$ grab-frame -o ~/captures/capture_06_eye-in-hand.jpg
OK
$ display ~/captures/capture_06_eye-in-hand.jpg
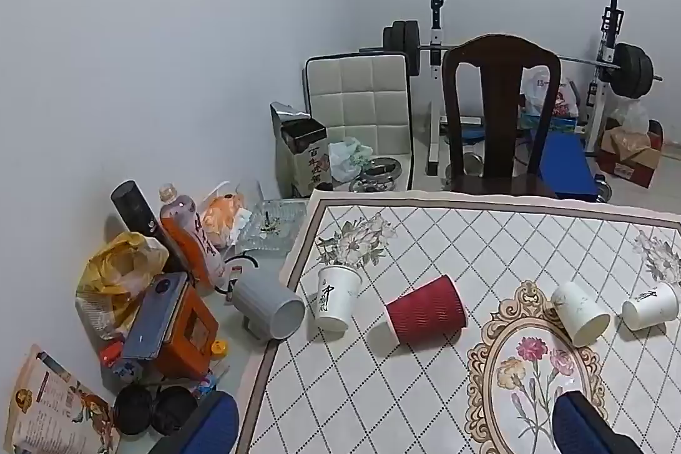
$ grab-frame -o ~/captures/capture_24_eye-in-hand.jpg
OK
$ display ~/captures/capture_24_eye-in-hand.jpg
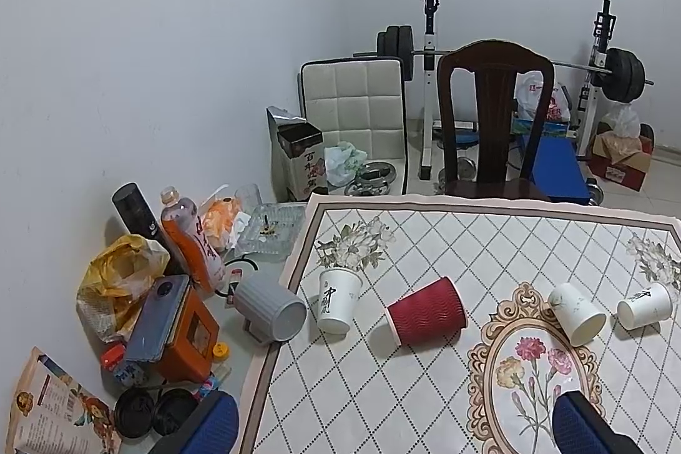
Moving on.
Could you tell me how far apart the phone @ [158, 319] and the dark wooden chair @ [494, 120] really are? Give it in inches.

It comes to 47.7in.

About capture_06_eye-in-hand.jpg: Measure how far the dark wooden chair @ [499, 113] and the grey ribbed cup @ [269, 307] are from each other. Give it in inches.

They're about 42.3in apart.

